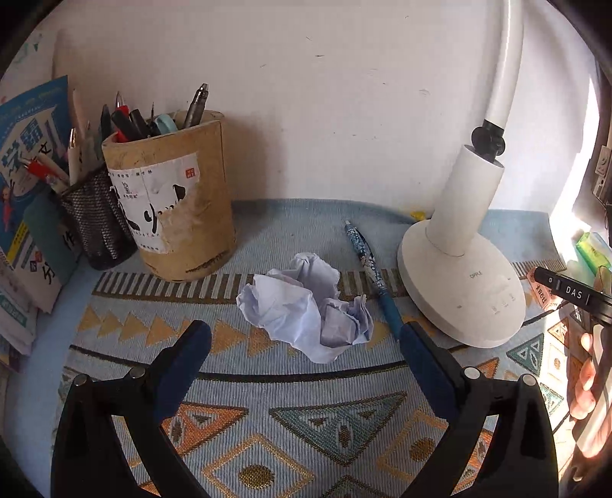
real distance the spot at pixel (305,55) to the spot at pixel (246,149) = 10.5 centimetres
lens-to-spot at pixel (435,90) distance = 15.9 centimetres
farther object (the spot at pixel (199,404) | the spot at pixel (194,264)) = the spot at pixel (194,264)
